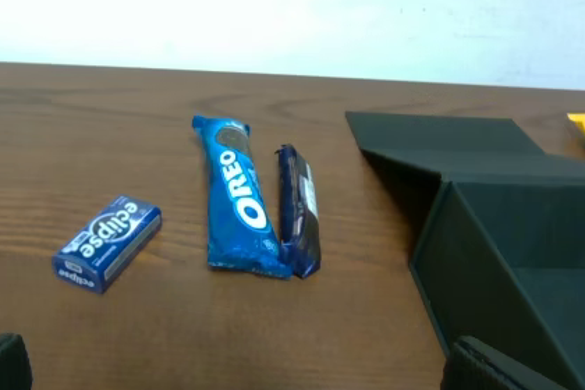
<question>For a two-finger grasp, how wide is the small blue Eclipse gum packet at (95, 256), in meters?</question>
<answer>That'd be about 0.039 m.</answer>
<question>length the small blue Eclipse gum packet at (95, 256) please
[meters]</question>
<answer>Maybe 0.078 m.</answer>
<question>Looking at this photo, what's the depth of the blue Oreo packet at (244, 247), in meters?</question>
<answer>0.300 m.</answer>
<question>Depth reading at the small blue Eclipse gum packet at (95, 256), in meters?</question>
<answer>Its depth is about 0.295 m.</answer>
